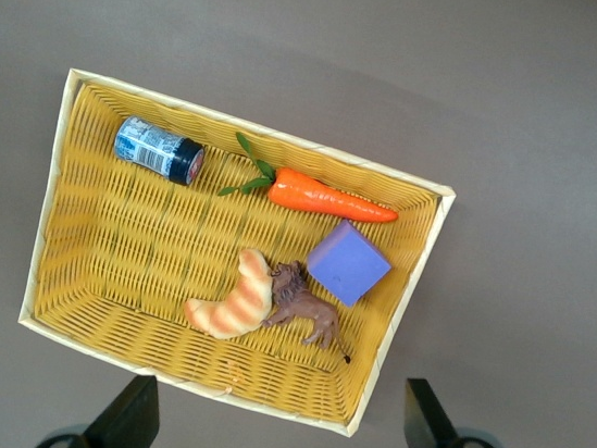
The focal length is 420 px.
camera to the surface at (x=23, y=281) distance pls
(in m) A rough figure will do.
0.52 m
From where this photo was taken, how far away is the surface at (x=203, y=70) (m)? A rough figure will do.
0.46 m
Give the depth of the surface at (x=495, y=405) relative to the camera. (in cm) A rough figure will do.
50 cm
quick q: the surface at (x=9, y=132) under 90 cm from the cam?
Yep
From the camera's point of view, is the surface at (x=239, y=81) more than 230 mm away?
Yep
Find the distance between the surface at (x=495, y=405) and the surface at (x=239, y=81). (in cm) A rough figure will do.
49 cm
